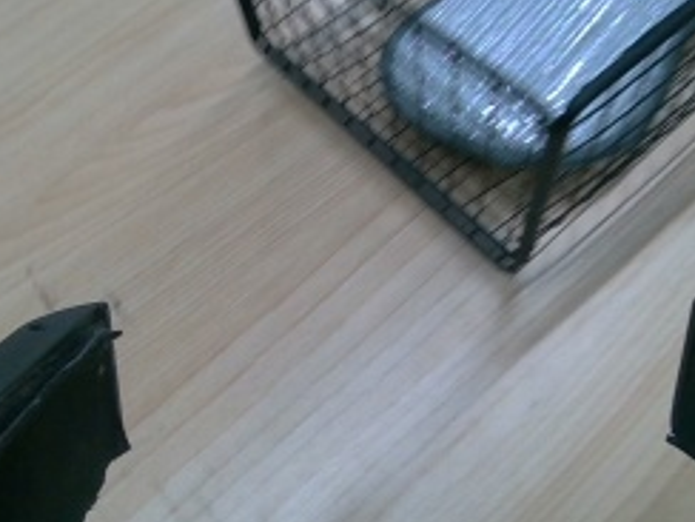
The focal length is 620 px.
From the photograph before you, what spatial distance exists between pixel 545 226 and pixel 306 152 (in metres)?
0.093

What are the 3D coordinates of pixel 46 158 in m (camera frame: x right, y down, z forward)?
(-0.127, -0.043, 0.259)

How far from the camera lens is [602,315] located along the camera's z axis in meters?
0.197

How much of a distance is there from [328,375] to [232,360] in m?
0.034

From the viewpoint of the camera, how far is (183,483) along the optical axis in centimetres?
19.0

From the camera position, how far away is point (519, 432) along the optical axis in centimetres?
18.4

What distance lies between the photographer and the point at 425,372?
7.72 inches

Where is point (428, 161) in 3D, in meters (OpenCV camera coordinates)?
(0.030, -0.036, 0.230)

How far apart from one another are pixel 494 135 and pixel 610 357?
0.261ft

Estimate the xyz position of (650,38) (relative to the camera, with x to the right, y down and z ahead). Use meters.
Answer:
(0.068, -0.049, 0.142)

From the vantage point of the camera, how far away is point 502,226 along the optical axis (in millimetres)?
214

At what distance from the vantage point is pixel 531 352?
0.194 metres

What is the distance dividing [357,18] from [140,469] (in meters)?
0.197

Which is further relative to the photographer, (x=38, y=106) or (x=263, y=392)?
(x=38, y=106)

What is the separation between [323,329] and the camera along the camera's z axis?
20.7cm

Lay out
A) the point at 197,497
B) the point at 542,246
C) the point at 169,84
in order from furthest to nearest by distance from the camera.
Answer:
the point at 169,84, the point at 542,246, the point at 197,497

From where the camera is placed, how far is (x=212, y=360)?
208 millimetres

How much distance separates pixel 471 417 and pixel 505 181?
85 millimetres

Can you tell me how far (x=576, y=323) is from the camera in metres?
0.197

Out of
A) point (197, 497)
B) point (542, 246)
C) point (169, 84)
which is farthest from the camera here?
point (169, 84)

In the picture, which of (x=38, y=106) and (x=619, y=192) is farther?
(x=38, y=106)

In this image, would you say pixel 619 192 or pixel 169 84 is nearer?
pixel 619 192
